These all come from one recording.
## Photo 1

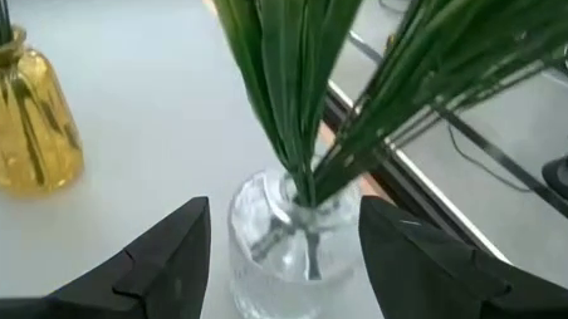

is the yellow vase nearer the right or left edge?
Left
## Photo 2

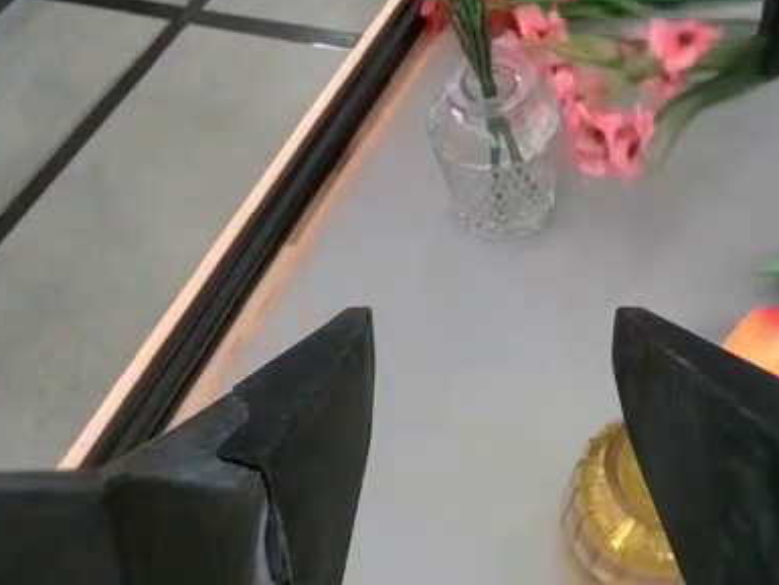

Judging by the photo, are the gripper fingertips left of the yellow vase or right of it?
Left
